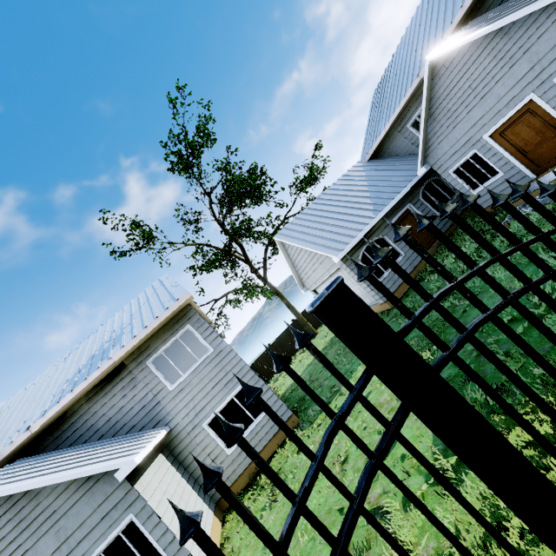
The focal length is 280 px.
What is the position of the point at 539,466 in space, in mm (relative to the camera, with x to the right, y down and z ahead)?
(3151, 2281, 3355)

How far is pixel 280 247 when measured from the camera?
16.0 meters

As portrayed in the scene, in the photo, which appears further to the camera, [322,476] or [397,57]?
[397,57]

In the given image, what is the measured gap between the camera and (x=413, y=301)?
1091 cm

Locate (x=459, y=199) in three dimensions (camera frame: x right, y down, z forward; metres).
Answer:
(9.34, -4.05, 14.34)

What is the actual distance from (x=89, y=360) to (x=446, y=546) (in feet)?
38.1

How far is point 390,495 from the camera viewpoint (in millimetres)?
4574

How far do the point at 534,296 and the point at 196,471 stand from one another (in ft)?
35.4

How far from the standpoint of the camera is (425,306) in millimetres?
1734

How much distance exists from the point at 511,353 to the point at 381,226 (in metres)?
9.09

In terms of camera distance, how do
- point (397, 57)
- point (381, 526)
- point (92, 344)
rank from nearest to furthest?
point (381, 526) < point (92, 344) < point (397, 57)

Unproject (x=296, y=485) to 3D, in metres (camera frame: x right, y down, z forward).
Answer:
(0.48, 5.28, 7.09)

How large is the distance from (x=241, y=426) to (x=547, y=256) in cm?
807

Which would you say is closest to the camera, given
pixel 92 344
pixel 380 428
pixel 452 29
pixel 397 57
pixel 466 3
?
pixel 380 428

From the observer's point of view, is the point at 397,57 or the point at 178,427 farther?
the point at 397,57

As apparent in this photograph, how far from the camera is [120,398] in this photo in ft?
31.7

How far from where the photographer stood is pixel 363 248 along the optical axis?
42.1 ft

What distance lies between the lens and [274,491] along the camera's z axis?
25.3 feet

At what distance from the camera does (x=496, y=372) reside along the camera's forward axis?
4980 millimetres

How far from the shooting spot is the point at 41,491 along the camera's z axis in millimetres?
6375

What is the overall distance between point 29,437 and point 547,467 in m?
12.4

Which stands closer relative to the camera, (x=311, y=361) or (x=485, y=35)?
(x=485, y=35)

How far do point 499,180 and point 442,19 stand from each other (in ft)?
22.4
